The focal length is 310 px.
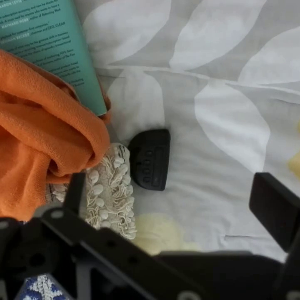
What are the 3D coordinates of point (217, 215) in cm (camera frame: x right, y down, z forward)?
(12.1, 12.0, 58.3)

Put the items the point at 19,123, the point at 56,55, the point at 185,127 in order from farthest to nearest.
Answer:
the point at 185,127, the point at 56,55, the point at 19,123

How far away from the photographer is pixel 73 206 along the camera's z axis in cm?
12.2

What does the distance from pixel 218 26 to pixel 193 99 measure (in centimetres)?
10.6

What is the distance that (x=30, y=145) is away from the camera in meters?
0.339

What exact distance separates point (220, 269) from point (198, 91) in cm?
40.4

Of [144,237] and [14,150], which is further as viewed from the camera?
[144,237]

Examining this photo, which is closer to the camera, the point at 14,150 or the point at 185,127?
the point at 14,150

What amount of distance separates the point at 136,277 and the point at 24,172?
0.286 meters

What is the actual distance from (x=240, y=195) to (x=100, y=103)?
31.4cm

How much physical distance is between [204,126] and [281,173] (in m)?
0.176

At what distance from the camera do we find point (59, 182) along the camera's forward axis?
1.207 feet

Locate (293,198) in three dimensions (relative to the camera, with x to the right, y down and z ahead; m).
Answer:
(0.059, 0.020, 0.137)

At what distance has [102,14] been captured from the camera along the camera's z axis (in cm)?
39.5

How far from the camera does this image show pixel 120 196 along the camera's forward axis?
1.413 feet

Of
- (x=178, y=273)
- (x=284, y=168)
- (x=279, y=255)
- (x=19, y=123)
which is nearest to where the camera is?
(x=178, y=273)

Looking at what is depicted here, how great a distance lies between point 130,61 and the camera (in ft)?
1.410

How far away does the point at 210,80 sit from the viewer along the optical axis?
47.0 cm

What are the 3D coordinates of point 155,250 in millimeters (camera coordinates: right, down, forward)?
(9, 192, 588)

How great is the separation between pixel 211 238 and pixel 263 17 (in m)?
0.387

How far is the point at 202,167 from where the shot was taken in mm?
537

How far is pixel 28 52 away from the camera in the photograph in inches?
14.49

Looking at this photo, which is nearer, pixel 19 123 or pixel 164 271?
pixel 164 271
